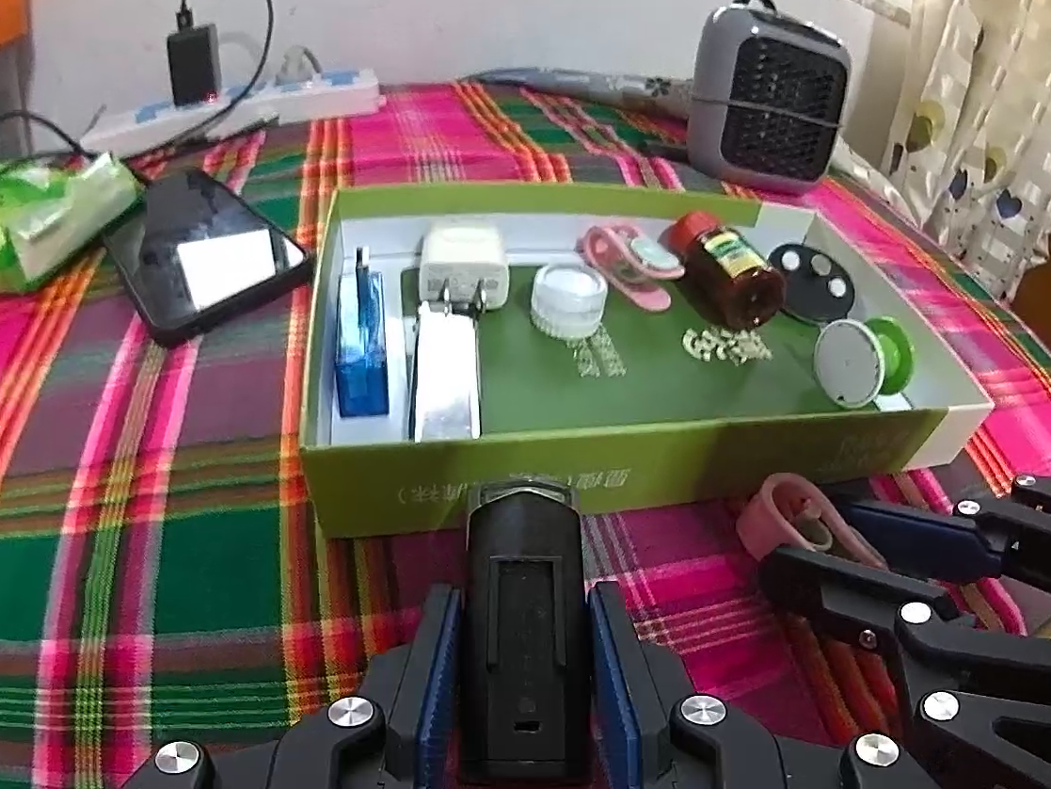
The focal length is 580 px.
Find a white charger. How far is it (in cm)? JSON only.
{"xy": [465, 262], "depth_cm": 20.0}
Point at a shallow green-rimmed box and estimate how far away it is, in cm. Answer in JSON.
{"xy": [371, 483], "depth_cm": 13.2}
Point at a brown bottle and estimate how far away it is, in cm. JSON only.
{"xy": [726, 279], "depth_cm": 21.6}
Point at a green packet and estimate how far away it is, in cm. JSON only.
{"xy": [47, 224], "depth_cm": 19.2}
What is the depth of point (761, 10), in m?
0.27
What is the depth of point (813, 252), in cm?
24.5
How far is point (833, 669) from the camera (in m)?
0.14
